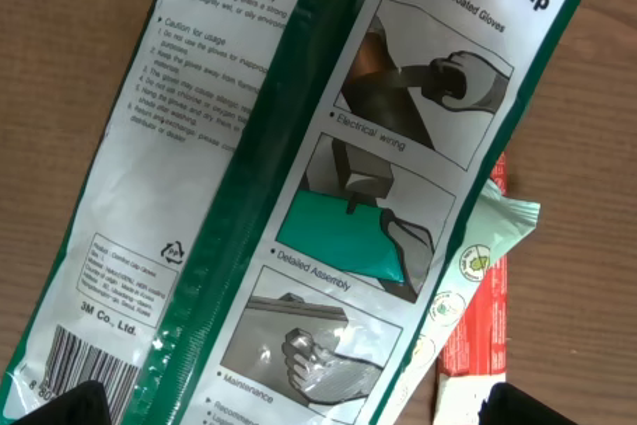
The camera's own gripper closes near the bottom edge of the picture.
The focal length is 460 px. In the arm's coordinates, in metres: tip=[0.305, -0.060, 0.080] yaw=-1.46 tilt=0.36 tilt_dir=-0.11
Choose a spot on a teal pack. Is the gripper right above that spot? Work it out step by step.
Teal pack: at (234, 303)
Going straight down, the gripper lands at: (275, 330)
Gap right in the picture ~ -0.013 m
Gap up in the picture ~ 0.009 m
Picture right, in the arm's axes = (cos(yaw), sin(yaw)) = (cos(-1.46), sin(-1.46)) = (0.111, -0.994)
Picture up, in the arm's axes = (-sin(yaw), cos(yaw)) = (0.994, 0.111)
Move = gap right * picture right + gap up * picture up = -0.013 * (0.111, -0.994) + 0.009 * (0.994, 0.111) = (0.008, 0.014) m
Goal = tip + move = (0.305, -0.060) + (0.008, 0.014) = (0.313, -0.046) m
Length of the move = sqrt(0.008**2 + 0.014**2) = 0.016 m
Lined up (within 0.02 m)? 0.016 < 0.02, so yes
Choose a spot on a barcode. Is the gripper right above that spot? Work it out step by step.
Barcode: at (79, 363)
Going straight down, the gripper lands at: (275, 330)
Gap right in the picture ~ -0.070 m
Gap up in the picture ~ -0.016 m
Picture right, in the arm's axes = (cos(yaw), sin(yaw)) = (cos(-1.46), sin(-1.46)) = (0.111, -0.994)
Picture up, in the arm's axes = (-sin(yaw), cos(yaw)) = (0.994, 0.111)
Move = gap right * picture right + gap up * picture up = -0.070 * (0.111, -0.994) + (-0.016) * (0.994, 0.111) = (-0.024, 0.068) m
Goal = tip + move = (0.305, -0.060) + (-0.024, 0.068) = (0.281, 0.008) m
Length of the move = sqrt((-0.024)**2 + 0.068**2) = 0.072 m
Lined up (within 0.02 m)? 0.072 >= 0.02, so no
